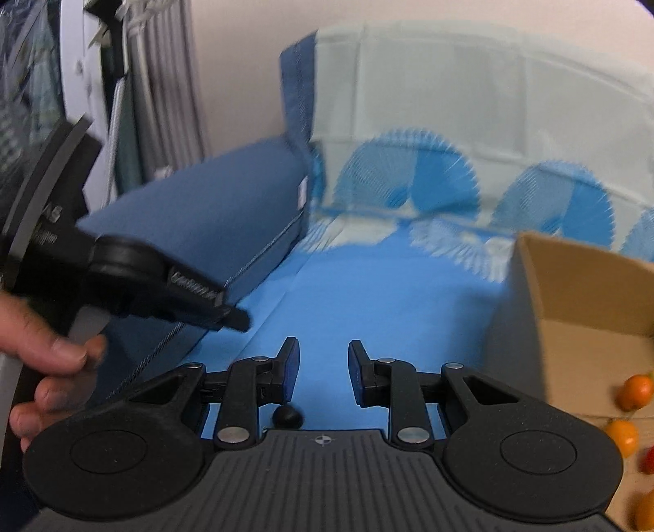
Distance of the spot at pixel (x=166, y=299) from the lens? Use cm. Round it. 15cm or so.
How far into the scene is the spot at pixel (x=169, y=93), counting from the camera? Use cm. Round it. Maybe 69cm.
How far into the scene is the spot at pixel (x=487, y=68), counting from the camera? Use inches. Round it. Around 15in.
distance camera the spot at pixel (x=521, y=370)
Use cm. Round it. About 17cm.
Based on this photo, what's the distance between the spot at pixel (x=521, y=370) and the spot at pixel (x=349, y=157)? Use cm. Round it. Best guess: 48cm.
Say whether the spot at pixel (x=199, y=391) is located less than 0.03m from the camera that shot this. Nope.
